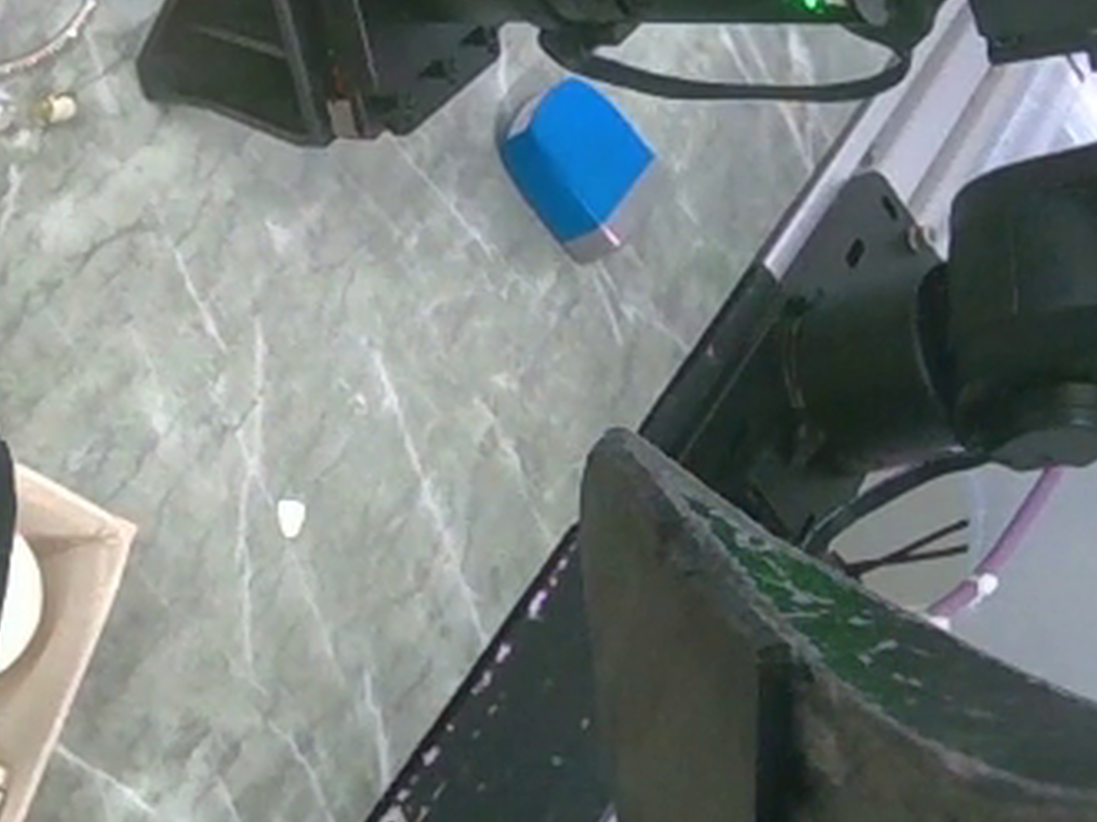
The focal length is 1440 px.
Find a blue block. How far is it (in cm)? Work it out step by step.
Pixel: (575, 150)
Opposite edges: (529, 104), (624, 218)
Apparent size = √((624 - 529)² + (218 - 104)²) = 148 px
True size ≈ 4.9 cm
Distance from the camera = focal length × true size / apparent size = 1440 × 4.9 / 148 = 47.7 cm
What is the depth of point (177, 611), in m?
0.371
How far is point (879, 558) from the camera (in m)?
0.533
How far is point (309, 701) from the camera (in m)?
0.386
